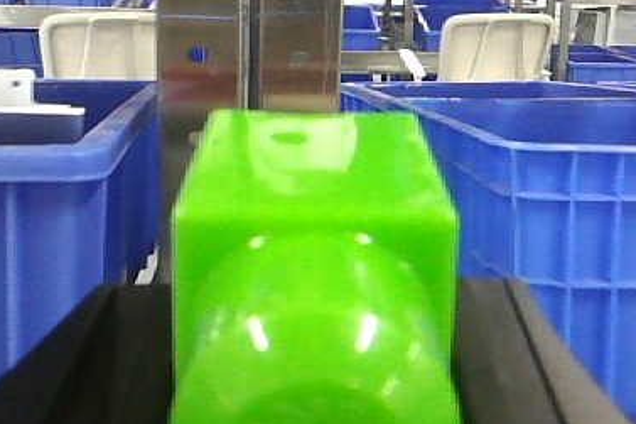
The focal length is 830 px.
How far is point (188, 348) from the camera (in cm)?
8.3
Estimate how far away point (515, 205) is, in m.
0.433
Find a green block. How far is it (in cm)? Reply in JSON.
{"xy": [314, 289], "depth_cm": 7.8}
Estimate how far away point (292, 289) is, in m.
0.078
